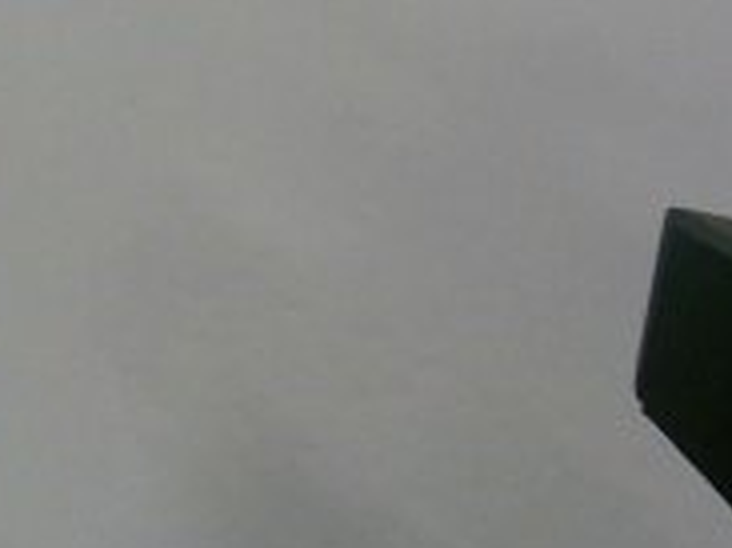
I want the one farther from the camera, the surface at (346, 82) or the surface at (486, 478).
surface at (346, 82)
If I'm looking through this camera, how far away is the surface at (502, 422)? I need it in inches.
7.1
Report the depth value at the surface at (418, 466). I need it in inches.
6.9
Is the surface at (270, 226) or is the surface at (718, 330) the farther one from the camera?
surface at (270, 226)
Could you estimate how far the surface at (270, 294) is from the camera? I need it in inches.
7.5
